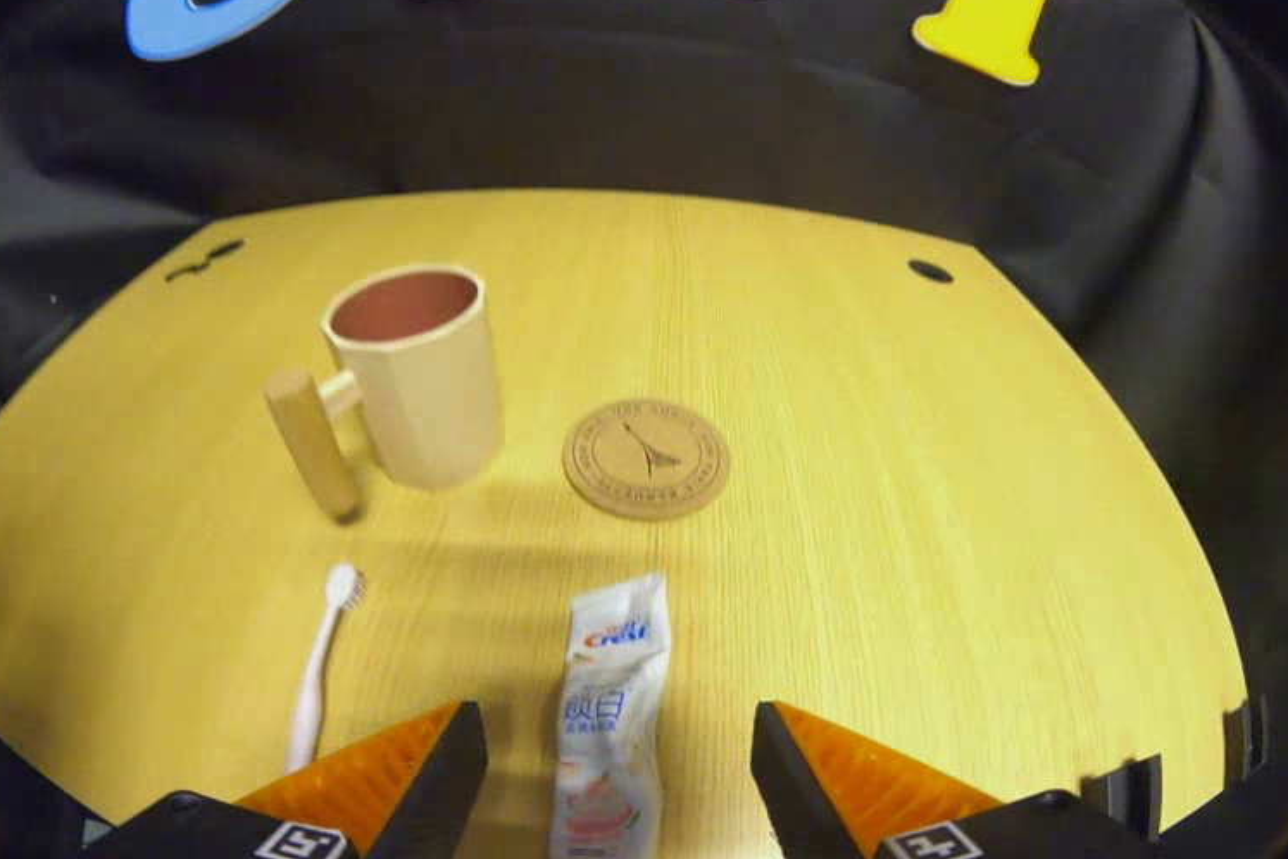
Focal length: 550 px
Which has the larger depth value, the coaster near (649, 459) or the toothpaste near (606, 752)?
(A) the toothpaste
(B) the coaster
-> (B)
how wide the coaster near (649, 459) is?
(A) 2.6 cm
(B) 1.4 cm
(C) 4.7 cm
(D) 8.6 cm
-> (D)
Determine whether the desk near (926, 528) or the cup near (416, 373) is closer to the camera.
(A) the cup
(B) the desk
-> (A)
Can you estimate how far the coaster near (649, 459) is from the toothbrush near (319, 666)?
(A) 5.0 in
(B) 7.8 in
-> (B)
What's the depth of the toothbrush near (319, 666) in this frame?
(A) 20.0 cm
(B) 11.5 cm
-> (A)
